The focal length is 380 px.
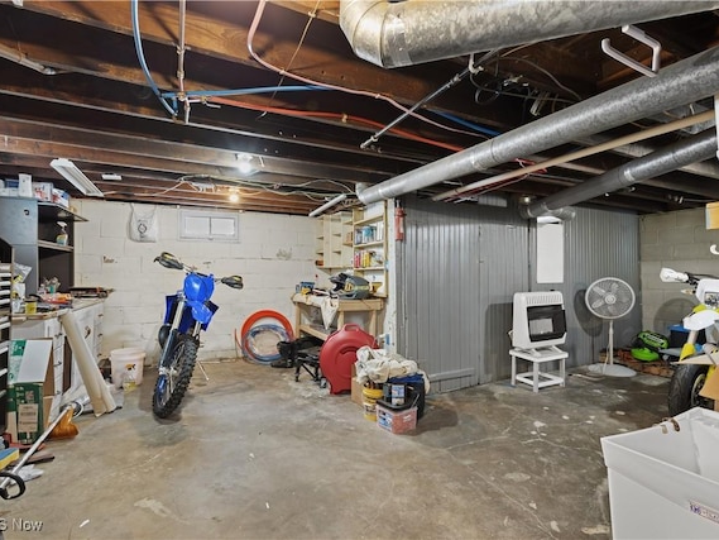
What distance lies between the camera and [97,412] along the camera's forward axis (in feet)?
10.7

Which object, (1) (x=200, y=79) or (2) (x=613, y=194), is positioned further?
(2) (x=613, y=194)

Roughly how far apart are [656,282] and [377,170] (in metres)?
4.53

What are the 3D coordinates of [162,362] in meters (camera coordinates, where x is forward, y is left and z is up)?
(3.32, 1.68, -0.79)

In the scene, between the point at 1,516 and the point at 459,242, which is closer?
the point at 1,516

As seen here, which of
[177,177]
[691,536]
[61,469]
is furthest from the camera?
[177,177]

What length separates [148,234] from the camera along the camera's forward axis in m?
5.06

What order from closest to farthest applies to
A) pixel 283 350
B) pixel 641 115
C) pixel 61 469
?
1. pixel 641 115
2. pixel 61 469
3. pixel 283 350

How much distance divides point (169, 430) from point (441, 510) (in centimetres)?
213

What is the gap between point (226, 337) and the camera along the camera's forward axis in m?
5.44

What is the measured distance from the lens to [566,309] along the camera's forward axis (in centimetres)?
471

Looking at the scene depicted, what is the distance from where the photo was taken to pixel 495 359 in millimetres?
4263

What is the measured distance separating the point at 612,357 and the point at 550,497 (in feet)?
11.2

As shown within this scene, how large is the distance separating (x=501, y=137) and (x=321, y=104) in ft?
3.44

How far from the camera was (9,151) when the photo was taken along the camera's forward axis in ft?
8.99

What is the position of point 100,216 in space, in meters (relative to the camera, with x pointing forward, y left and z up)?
(4.87, 3.21, 0.66)

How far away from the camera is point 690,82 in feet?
4.54

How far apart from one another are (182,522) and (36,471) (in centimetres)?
114

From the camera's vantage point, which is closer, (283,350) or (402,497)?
(402,497)

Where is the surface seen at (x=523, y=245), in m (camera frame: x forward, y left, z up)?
(4.44, -1.97, 0.29)

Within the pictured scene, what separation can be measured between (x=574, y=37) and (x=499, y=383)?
11.3 feet

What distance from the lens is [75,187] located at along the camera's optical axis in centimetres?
412

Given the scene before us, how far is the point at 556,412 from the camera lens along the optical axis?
3220 mm
